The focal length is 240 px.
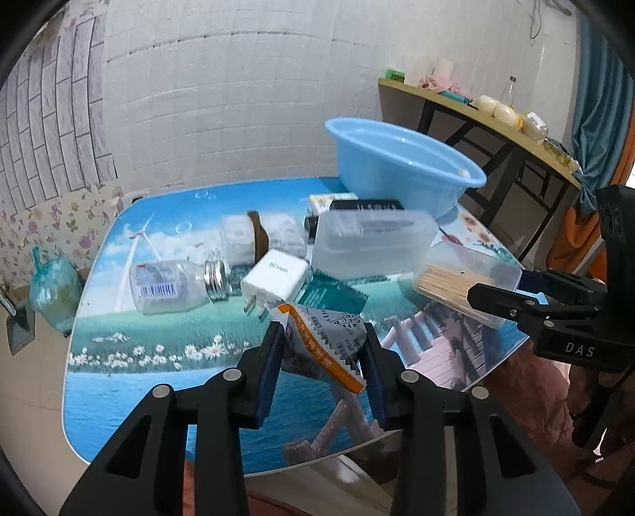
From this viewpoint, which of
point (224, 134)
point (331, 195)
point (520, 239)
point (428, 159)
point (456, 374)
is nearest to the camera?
point (456, 374)

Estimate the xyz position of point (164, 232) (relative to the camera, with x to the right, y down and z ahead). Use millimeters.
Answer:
(-185, -40, 248)

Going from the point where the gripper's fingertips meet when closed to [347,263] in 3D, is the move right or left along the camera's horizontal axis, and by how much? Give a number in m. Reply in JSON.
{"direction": "right", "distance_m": 0.025}

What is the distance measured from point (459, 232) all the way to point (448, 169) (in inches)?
4.92

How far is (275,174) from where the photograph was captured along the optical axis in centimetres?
80.1

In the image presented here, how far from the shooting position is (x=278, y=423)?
0.428 feet

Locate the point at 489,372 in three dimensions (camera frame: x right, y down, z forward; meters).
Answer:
(0.155, 0.098, 0.166)

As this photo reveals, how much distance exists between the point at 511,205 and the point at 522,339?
59.49 inches

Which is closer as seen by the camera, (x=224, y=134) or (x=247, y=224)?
(x=247, y=224)

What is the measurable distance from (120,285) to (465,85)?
1.292m

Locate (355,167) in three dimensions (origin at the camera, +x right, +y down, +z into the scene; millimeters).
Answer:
(47, -126, 293)

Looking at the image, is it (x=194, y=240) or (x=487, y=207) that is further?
(x=487, y=207)

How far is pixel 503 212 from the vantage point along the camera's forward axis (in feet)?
4.202

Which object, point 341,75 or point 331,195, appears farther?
point 341,75

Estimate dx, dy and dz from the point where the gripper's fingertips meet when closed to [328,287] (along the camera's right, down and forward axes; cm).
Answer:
(0.8, -1.6, 7.5)

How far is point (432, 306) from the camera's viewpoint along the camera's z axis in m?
0.216

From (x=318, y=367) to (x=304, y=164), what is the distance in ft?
2.687

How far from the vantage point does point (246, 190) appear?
12.99 inches

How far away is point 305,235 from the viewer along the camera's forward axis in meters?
0.237

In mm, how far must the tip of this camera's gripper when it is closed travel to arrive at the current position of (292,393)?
56

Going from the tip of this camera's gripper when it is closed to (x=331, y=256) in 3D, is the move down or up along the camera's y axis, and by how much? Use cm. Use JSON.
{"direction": "up", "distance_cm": 4.2}

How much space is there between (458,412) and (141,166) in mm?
879

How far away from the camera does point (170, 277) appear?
16.2 cm

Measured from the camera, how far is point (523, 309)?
110mm

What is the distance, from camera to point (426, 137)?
393mm

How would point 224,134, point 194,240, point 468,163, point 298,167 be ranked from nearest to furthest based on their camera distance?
1. point 194,240
2. point 468,163
3. point 224,134
4. point 298,167

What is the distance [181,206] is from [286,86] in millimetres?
555
